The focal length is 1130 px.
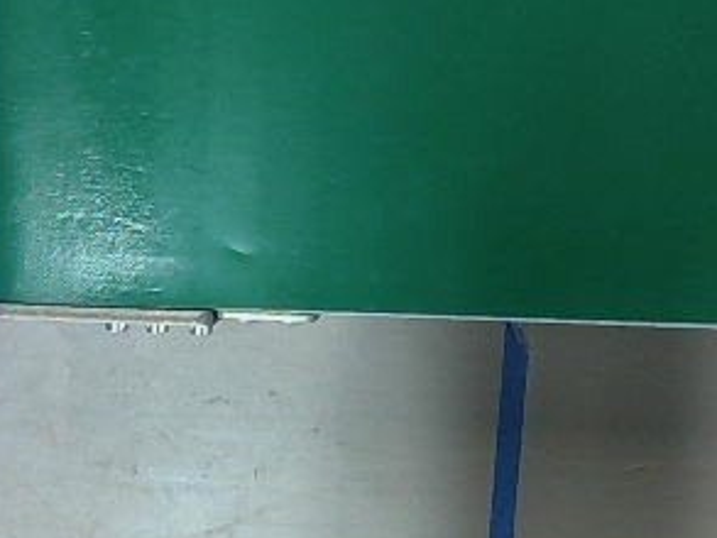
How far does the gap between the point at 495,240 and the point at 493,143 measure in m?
0.032

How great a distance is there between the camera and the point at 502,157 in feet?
1.224

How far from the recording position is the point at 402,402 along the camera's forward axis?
45.2 cm

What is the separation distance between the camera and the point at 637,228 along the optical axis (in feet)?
1.223

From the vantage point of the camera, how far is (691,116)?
1.212 ft

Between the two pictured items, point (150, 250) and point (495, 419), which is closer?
point (150, 250)

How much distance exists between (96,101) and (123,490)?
0.167 metres

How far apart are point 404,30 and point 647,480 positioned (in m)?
0.208

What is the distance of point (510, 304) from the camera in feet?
1.233

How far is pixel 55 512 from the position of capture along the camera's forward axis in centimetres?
46.3

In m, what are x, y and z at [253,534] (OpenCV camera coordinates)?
(-0.043, 0.108, 0.460)

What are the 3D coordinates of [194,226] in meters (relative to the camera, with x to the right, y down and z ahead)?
(-0.054, -0.014, 0.379)

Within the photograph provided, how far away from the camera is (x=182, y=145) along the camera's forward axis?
37.7 centimetres

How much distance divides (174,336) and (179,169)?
0.097m

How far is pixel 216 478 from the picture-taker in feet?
1.504

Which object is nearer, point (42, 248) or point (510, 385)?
point (42, 248)

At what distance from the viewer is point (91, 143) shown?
14.89 inches

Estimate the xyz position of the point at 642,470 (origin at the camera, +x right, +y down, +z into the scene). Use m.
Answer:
(0.115, 0.082, 0.451)

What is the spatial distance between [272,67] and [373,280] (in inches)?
3.00

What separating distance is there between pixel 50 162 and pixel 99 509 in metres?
0.156
